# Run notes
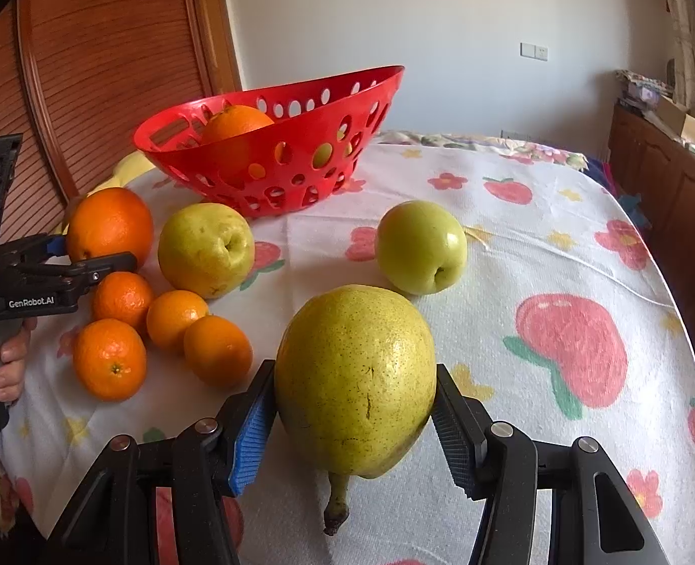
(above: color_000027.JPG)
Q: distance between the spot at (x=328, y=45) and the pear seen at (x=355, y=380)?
Approximately 211.3 cm.
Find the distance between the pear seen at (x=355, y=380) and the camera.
Depth: 8.3 cm.
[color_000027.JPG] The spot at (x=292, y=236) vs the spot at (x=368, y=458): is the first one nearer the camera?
nope
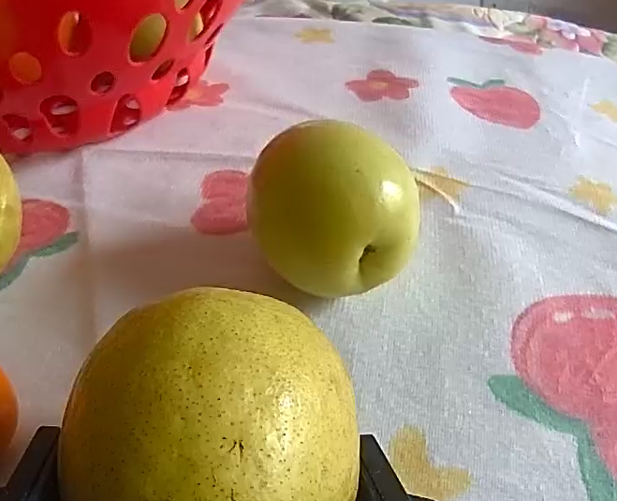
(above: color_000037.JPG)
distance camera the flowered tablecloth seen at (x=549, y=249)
The flowered tablecloth seen at (x=549, y=249) sits about 19.7 cm away.
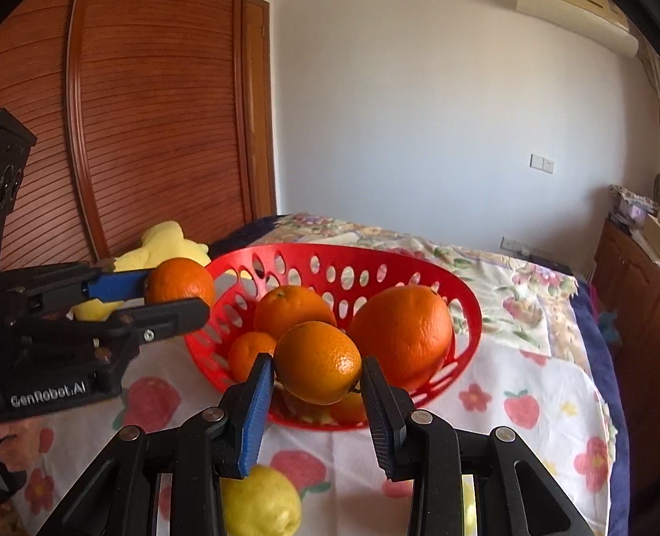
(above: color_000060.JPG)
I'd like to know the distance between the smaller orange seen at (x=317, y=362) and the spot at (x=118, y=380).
Roughly 7.9 cm in a straight line.
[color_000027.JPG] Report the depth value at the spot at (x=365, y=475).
8.7 cm or so.
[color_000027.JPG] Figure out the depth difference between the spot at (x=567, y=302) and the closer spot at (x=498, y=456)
Approximately 9.0 cm.
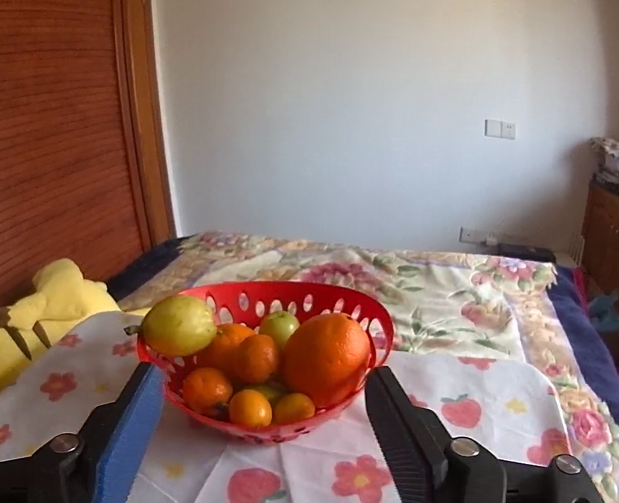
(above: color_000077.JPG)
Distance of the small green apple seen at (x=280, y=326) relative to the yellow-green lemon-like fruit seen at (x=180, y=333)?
It comes to 12.2 cm.
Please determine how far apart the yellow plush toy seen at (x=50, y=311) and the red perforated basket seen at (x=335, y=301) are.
Just about 58.0 cm.
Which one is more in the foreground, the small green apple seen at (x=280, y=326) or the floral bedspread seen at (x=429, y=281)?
It's the small green apple.
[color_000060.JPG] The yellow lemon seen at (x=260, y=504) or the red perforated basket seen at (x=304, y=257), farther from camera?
The red perforated basket is the more distant one.
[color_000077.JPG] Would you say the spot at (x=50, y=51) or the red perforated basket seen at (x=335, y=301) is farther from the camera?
It's the spot at (x=50, y=51).
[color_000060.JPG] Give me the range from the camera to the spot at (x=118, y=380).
Estimated at 8.0 cm.
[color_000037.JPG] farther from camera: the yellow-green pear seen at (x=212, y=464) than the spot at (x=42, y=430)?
nope
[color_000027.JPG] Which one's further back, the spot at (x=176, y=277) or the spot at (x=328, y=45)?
Looks like the spot at (x=328, y=45).
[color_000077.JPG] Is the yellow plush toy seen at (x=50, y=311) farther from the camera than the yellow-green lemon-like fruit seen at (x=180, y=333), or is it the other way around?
The yellow plush toy, it's more distant.
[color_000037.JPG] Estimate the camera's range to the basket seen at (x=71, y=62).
Around 17.9 cm.
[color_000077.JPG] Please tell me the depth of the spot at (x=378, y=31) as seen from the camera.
171.1 cm or so.
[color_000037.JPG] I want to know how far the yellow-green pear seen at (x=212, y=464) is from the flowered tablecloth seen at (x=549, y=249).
Around 15.8 cm, point to point.
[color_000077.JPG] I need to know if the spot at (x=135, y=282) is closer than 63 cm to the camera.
nope
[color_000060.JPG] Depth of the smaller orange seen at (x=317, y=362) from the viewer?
I'd estimate 10.4 cm.
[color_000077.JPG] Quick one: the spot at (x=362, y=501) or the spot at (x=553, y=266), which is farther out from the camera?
That would be the spot at (x=553, y=266).
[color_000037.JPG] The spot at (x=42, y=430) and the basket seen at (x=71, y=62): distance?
13.0 cm or so.
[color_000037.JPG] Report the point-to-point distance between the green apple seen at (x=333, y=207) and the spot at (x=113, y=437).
Just about 8.5 cm.
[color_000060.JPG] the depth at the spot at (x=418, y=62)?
Looks like 141.9 cm.
